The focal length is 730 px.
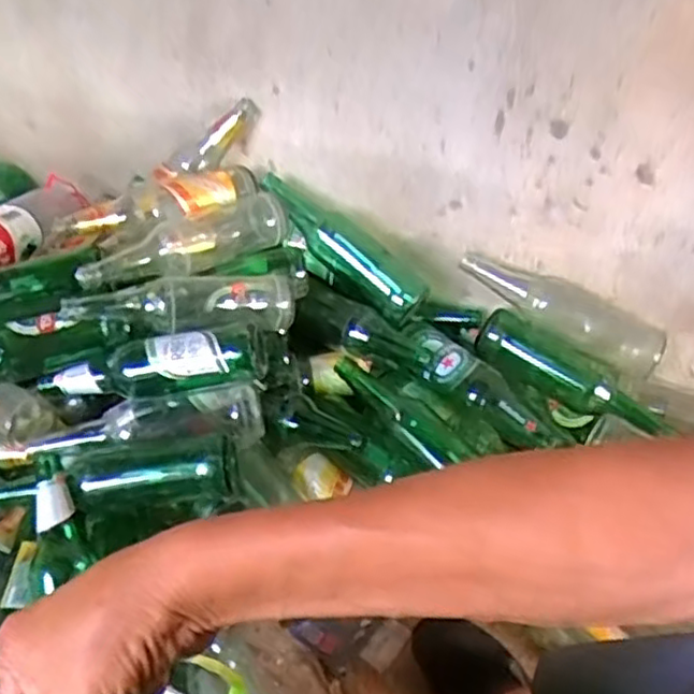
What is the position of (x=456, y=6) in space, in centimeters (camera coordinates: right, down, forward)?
(10.8, -33.7, 72.5)

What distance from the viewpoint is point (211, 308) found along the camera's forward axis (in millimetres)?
873

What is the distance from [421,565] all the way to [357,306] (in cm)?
61.4

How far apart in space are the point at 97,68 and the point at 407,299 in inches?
20.08

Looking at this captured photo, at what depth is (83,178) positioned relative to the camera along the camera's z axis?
1107 mm

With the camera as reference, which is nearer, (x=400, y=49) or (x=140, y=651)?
(x=140, y=651)

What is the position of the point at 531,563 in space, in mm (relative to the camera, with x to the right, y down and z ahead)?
(71, 84, 283)

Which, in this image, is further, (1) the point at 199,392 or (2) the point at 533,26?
(1) the point at 199,392

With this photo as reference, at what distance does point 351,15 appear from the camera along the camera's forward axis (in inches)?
30.51

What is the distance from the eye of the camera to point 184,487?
0.744 metres

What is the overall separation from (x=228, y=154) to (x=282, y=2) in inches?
8.99

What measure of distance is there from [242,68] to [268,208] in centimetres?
16.9

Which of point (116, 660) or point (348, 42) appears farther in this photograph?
point (348, 42)

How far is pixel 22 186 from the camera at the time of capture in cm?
114.0

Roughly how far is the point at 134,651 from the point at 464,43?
25.61 inches

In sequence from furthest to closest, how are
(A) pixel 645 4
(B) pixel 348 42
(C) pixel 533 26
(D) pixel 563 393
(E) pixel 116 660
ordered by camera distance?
(D) pixel 563 393 → (B) pixel 348 42 → (C) pixel 533 26 → (A) pixel 645 4 → (E) pixel 116 660

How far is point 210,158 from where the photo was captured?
92.3cm

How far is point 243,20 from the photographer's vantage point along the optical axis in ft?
2.724

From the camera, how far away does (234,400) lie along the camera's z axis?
33.42 inches

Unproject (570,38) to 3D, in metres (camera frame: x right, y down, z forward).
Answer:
(0.210, -0.289, 0.687)

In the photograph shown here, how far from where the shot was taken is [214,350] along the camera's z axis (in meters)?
0.794

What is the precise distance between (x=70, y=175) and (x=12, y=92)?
137mm

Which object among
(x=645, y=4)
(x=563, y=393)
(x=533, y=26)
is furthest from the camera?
(x=563, y=393)
